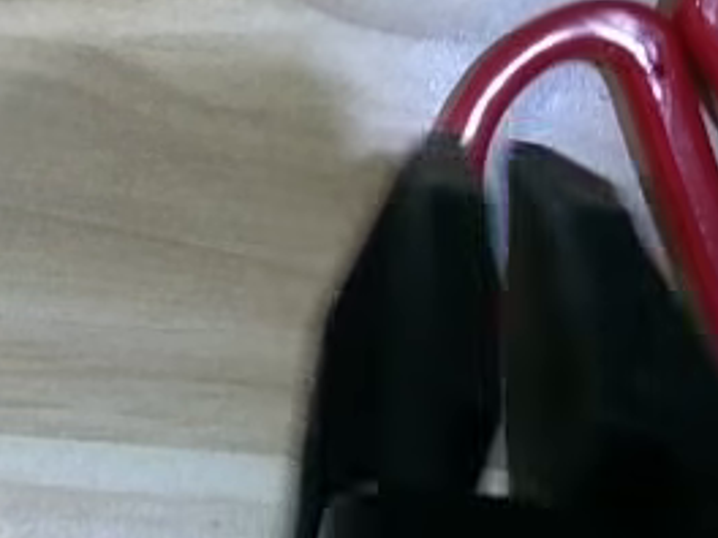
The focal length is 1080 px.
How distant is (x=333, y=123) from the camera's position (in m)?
0.151

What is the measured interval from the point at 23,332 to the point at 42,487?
0.022m

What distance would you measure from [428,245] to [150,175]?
0.055 m

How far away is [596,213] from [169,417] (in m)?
0.072

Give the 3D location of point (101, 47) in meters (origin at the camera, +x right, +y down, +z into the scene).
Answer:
(-0.037, -0.032, 0.152)

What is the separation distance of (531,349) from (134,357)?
0.224 feet

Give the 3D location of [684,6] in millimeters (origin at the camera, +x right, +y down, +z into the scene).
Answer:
(45, -36, 142)

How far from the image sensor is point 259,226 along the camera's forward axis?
0.501ft

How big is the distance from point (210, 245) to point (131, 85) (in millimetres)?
25

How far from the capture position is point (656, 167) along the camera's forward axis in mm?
145

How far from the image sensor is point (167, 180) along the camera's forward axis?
0.501ft

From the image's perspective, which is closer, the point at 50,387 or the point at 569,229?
the point at 569,229

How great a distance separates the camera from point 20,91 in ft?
0.502

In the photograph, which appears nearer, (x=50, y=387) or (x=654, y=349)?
(x=654, y=349)

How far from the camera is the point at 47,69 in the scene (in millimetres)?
152

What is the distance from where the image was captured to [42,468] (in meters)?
0.157

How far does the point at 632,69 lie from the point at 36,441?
98 millimetres

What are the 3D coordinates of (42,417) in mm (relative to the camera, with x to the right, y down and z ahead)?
(-44, 20, 157)

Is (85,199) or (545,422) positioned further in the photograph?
(85,199)

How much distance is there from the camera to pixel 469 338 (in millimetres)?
108

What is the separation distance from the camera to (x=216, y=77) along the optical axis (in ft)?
0.496
